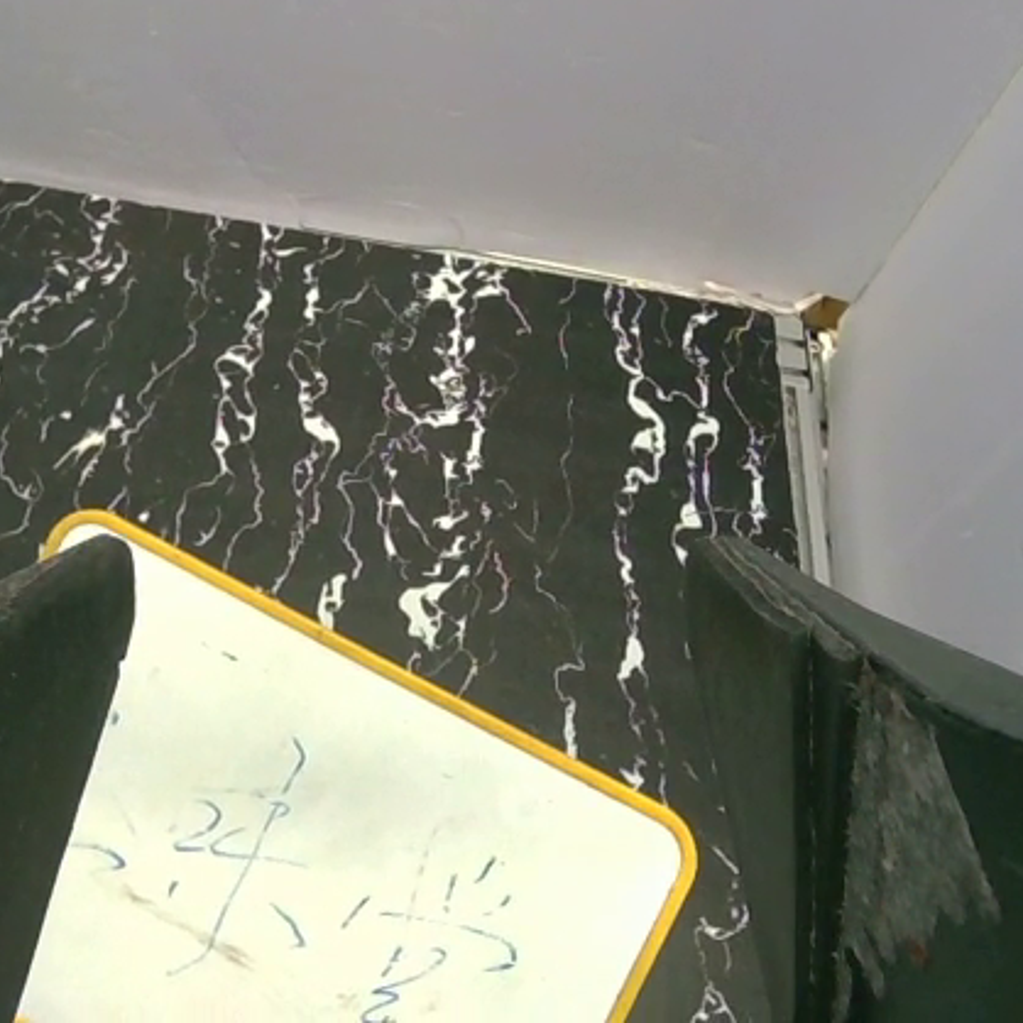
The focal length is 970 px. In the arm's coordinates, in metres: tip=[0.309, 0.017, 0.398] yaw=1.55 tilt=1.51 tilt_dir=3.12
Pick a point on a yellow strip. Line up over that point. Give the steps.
Yellow strip: at (241, 588)
Going straight down, the gripper lands at: (347, 912)
Gap right in the picture: about -0.051 m
Gap up in the picture: about 0.114 m
Picture right, in the arm's axes = (cos(yaw), sin(yaw)) = (cos(1.55), sin(1.55)) = (0.021, 1.000)
Picture up, in the arm's axes = (-sin(yaw), cos(yaw)) = (-1.000, 0.021)
Move = gap right * picture right + gap up * picture up = -0.051 * (0.021, 1.000) + 0.114 * (-1.000, 0.021) = (-0.115, -0.049) m
New position = tip + move = (0.309, 0.017) + (-0.115, -0.049) = (0.194, -0.032) m
Length of the move = sqrt((-0.115)^2 + (-0.049)^2) = 0.125 m
Lined up already (within 0.02 m)? 0.125 >= 0.02, so no
